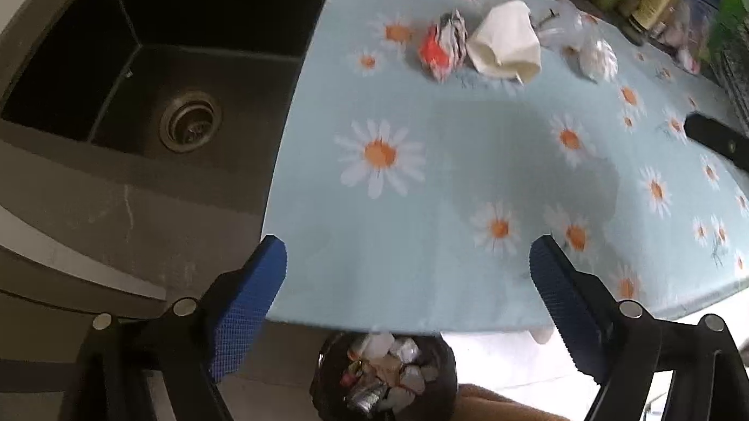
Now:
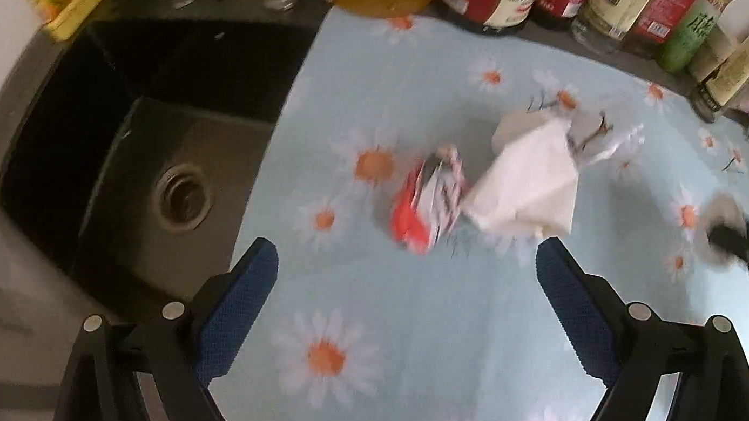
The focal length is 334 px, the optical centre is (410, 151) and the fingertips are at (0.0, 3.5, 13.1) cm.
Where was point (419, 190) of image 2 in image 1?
[440, 31]
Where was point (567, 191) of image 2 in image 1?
[533, 49]
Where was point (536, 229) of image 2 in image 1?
[514, 72]
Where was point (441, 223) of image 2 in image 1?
[456, 53]
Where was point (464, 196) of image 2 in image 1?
[467, 40]
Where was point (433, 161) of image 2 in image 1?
[446, 16]
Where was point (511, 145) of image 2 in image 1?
[494, 9]
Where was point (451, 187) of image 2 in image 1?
[460, 29]
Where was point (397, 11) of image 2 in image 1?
out of view
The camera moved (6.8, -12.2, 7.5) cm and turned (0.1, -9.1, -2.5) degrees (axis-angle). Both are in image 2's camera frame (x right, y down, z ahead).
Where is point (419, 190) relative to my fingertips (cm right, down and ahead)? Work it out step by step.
Same point in image 1: (440, 31)
Lens distortion: small
With the camera's turn undone = (440, 31) rotated by (-0.1, 9.1, 2.5) degrees = (500, 31)
Parallax in y = 31 − 190 = -159 px
Pixels from centre = 31 − 151 = -120 px
Depth = (focal length × move down − pixels from centre × move ahead) ÷ parallax = (334 × (-12.2) − (-120) × 7.5) ÷ (-159) = (-4074.8 − (-900)) ÷ (-159) = -3174.8 ÷ (-159) = 20.0 cm
Right of the camera = (x − centre x) × depth ÷ focal length = (419 − 410) × 20.0 ÷ 334 = 0.5 cm
Down from the camera = (y − centre y) × depth ÷ focal length = (190 − 151) × 20.0 ÷ 334 = 2.3 cm
Offset = (right, down, depth) − fingertips = (0.5, 2.3, 20.0) − (0.0, 3.5, 13.1) = (0.5, -1.2, 6.9) cm
Between the fingers? no
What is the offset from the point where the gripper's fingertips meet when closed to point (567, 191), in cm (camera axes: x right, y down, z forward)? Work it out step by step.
Same point in image 1: (533, 49)
Lens distortion: too large to triangulate
Depth by eye ≈ 20.7 cm
Right of the camera ≈ 10.5 cm
Down from the camera ≈ 2.7 cm
Offset = (right, down, depth) − fingertips = (10.5, 2.7, 20.7) − (0.0, 3.5, 13.1) = (10.5, -0.8, 7.6) cm
Between the fingers? no
